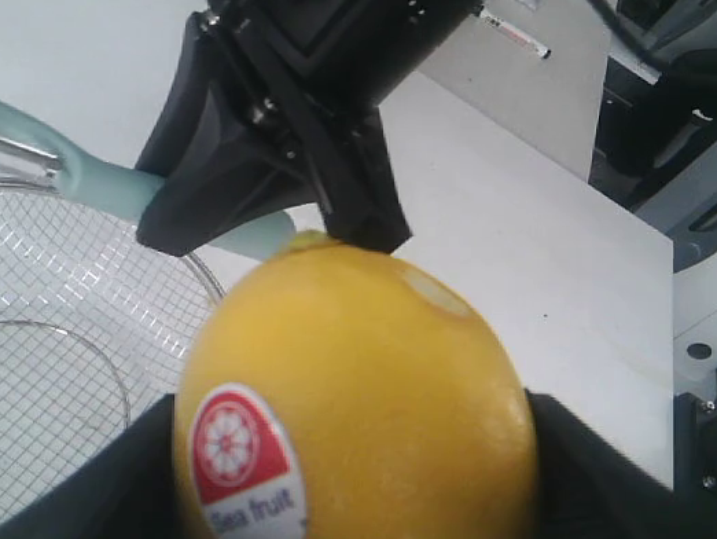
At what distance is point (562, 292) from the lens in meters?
0.592

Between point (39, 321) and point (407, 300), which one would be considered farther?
point (39, 321)

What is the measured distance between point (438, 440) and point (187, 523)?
0.037m

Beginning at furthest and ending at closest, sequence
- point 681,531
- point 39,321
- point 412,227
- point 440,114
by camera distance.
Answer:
point 440,114, point 412,227, point 39,321, point 681,531

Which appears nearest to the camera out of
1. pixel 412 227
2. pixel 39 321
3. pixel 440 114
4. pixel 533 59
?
pixel 39 321

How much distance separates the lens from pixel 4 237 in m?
0.339

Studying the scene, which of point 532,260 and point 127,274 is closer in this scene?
point 127,274

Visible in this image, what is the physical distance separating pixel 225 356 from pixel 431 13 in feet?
0.411

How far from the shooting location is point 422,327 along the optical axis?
8.9 centimetres

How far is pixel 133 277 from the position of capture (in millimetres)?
355

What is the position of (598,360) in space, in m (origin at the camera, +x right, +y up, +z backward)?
(0.195, -0.074, -0.557)

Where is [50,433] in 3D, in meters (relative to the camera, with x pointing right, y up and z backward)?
(-0.146, -0.078, -0.321)

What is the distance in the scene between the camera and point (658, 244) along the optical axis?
71.4 cm

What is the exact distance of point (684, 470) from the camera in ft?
1.705

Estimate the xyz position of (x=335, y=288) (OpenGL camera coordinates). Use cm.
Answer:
(-0.3, -0.2, -9.1)

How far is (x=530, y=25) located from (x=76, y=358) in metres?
0.787

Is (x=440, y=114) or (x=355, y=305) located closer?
(x=355, y=305)

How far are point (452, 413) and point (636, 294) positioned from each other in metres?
0.607

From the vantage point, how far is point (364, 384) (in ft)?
0.272

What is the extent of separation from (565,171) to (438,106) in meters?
0.154

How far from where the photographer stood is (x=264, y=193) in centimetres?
20.7

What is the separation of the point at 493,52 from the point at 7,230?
2.086 ft

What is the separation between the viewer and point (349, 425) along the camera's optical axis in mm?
81
